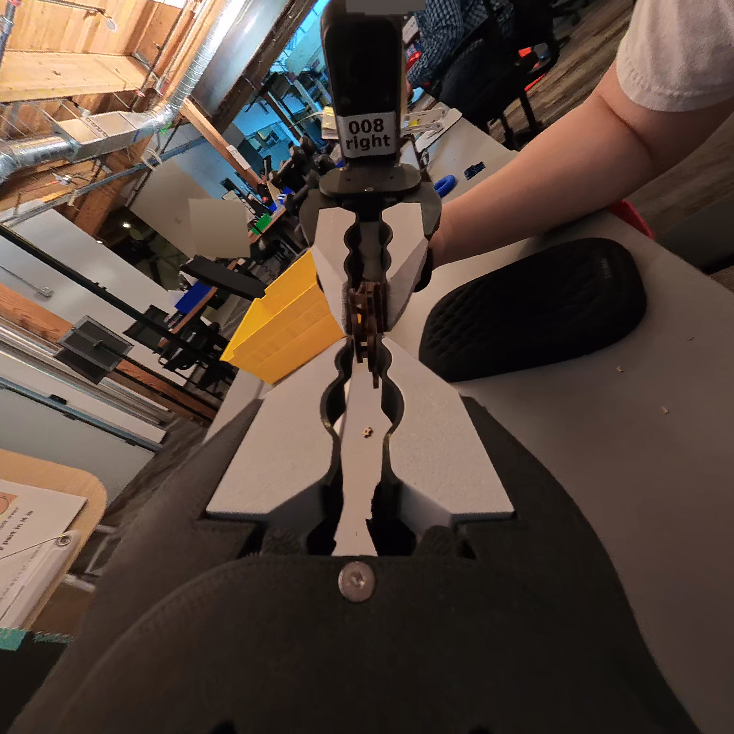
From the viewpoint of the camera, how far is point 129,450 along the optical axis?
3596 mm

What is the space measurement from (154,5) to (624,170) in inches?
269.36

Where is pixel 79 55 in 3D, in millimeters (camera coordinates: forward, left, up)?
(3708, 3464, 3754)

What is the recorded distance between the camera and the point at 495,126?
2.39 meters

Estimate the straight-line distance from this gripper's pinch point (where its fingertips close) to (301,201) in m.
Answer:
1.05

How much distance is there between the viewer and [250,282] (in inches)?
53.04

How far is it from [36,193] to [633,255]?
6190 mm

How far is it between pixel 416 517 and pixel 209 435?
70.5 cm

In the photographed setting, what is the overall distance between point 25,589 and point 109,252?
6.31 metres

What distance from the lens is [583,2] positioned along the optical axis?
3.02 metres

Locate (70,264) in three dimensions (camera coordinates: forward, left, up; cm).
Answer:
(437.8, 422.0, 145.4)

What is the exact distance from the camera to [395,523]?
0.24 meters

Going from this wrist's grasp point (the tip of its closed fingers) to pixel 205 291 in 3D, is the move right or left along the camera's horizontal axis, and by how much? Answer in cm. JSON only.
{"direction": "left", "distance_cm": 117.8}

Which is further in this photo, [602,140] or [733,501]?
[602,140]

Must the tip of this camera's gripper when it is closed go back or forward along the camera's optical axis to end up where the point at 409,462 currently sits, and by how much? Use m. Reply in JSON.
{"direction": "back", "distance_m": 0.078}

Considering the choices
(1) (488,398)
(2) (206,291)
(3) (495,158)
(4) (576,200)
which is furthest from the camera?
(2) (206,291)

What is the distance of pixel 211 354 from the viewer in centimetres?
280.0

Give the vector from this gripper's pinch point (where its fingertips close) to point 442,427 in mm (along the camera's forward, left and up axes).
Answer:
(-68, -21, -31)

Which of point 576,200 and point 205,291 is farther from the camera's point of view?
point 205,291

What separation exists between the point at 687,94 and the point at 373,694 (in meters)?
0.39

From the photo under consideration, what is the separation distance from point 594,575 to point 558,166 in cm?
35.2

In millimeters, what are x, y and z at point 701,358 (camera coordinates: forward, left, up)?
(177, -192, 5)

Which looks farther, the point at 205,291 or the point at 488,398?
the point at 205,291

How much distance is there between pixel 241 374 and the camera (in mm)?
785

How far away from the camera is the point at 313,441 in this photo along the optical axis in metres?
0.08

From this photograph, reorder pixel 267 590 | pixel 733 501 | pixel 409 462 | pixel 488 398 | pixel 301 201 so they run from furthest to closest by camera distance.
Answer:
pixel 301 201 > pixel 488 398 > pixel 733 501 > pixel 409 462 > pixel 267 590

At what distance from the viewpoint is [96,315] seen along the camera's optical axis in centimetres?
431.4
